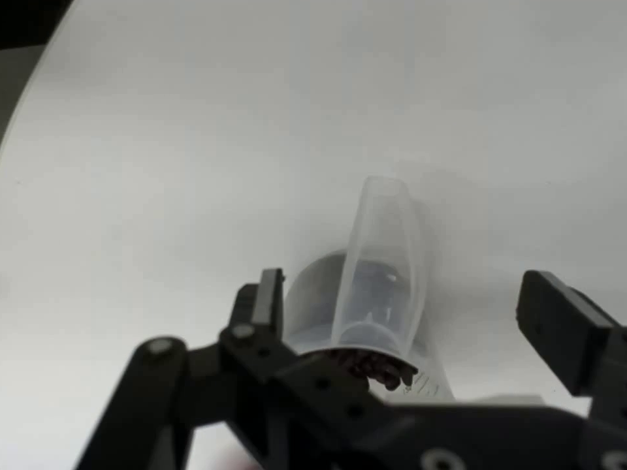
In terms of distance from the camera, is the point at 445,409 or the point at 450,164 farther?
the point at 450,164

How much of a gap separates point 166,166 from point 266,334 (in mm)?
145

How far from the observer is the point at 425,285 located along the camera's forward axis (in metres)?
0.253

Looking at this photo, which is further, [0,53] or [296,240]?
[0,53]

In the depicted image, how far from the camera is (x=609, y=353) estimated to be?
111mm

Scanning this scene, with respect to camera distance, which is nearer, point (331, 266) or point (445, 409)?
point (445, 409)

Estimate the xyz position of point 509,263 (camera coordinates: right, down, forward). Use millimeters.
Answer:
(100, 14, 244)

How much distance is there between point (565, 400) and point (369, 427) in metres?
0.250

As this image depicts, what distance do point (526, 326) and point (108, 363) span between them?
0.829 ft

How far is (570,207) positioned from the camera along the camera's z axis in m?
0.228

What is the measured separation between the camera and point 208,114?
223mm

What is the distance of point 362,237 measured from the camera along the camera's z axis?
24.6 centimetres

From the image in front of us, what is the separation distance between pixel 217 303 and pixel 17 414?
184 mm

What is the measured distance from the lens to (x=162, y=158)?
0.772ft

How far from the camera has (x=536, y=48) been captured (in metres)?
0.198

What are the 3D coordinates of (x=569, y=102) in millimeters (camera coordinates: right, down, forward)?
(109, -57, 206)

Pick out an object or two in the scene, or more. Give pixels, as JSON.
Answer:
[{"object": "clear handle", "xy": [381, 215]}]

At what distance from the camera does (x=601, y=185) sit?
0.221 meters
